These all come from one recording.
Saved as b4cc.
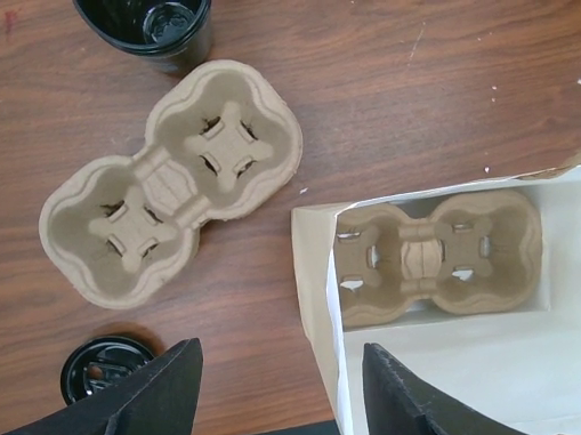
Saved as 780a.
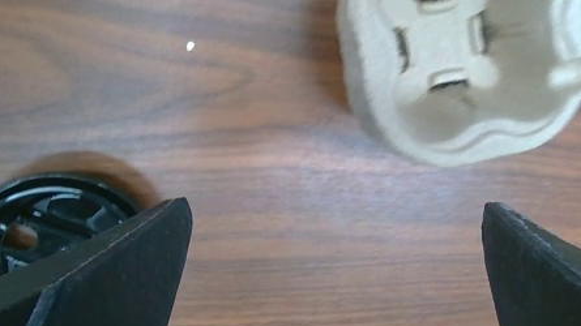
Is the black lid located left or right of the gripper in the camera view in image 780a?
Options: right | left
left
